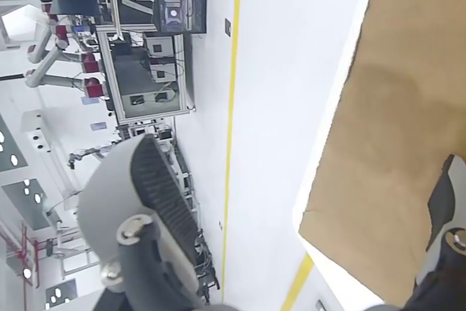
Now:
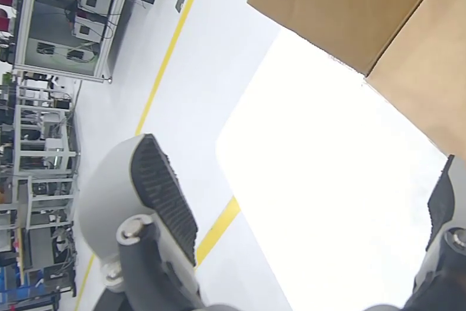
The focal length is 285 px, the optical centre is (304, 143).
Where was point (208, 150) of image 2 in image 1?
[292, 165]
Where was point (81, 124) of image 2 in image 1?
[184, 148]
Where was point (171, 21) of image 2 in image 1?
[226, 45]
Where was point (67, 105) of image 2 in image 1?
[169, 135]
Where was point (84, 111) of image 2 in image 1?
[183, 138]
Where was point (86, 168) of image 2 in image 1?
[199, 184]
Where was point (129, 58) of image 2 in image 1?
[203, 86]
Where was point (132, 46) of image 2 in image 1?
[202, 75]
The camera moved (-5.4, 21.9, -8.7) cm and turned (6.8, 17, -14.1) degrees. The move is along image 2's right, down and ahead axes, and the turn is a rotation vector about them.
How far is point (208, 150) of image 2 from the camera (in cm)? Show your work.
Match in image 1: (292, 165)
Lens distortion: small
Corrected for the turn = (292, 165) rotated by (-6.8, -17, 14.1) degrees = (193, 187)
Parallax in y = 187 - 150 = 37 px
Pixels from centre = 187 - 143 = 44 px
Depth = (focal length * move down - pixels from centre * move ahead) / parallax = (285 * 21.9 - 44 * (-8.7)) / 37 = (6241.5 - (-382.8)) / 37 = 6624.3 / 37 = 179.0 cm
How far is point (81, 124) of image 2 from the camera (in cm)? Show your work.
Match in image 1: (184, 148)
Lens distortion: too large to triangulate
Depth: about 390.8 cm
